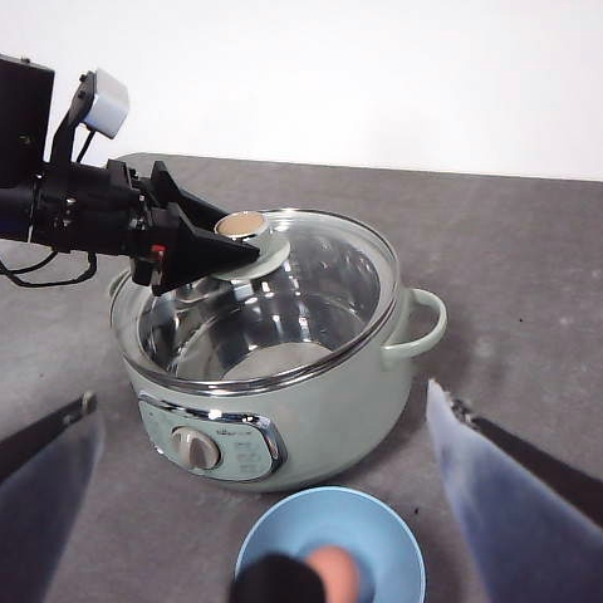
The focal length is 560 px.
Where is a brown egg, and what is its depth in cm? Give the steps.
Location: (338, 570)
Edges: (322, 583), (356, 565)
Size in the image = sqrt((356 - 322)**2 + (583 - 565)**2) = 38 px
Real size ~ 2.5 cm
Distance = focal length * real size / size in the image = 560 * 2.5 / 38 = 36.8 cm
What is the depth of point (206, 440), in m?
0.398
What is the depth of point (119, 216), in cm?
36.9
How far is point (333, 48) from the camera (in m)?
0.785
